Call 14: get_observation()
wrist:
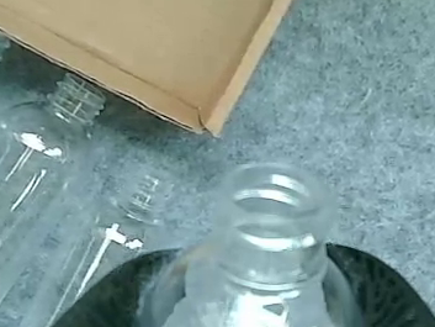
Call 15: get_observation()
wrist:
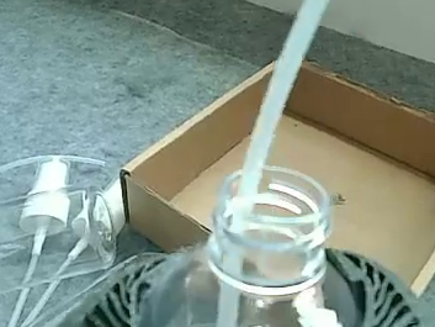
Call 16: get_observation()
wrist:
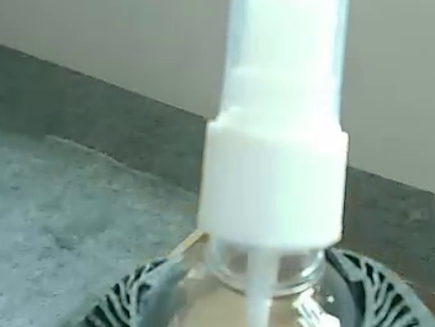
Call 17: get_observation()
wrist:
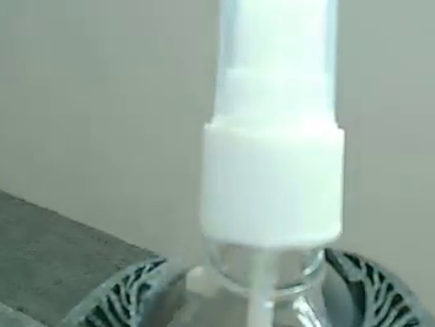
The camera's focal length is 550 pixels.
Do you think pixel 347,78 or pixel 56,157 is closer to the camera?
pixel 347,78
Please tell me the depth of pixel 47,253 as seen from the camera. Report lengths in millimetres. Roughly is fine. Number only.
353
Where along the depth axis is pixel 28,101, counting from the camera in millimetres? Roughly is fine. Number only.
402
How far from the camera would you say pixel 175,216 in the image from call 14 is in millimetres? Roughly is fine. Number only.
250
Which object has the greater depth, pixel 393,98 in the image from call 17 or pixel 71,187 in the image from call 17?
pixel 71,187 in the image from call 17
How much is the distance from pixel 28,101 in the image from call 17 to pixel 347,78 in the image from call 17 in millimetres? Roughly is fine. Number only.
237
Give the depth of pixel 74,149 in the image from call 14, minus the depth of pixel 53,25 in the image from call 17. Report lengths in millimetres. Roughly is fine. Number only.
-124
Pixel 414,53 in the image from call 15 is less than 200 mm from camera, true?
no
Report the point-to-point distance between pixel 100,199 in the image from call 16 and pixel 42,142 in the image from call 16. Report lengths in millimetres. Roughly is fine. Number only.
89
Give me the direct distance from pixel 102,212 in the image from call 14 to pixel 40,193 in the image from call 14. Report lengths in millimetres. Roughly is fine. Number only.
28
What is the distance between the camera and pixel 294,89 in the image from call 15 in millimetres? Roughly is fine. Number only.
387
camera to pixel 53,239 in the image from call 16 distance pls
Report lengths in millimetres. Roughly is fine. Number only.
376
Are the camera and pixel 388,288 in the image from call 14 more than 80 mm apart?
yes
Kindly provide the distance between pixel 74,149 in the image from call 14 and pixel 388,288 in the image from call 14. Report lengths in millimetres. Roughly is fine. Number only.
175
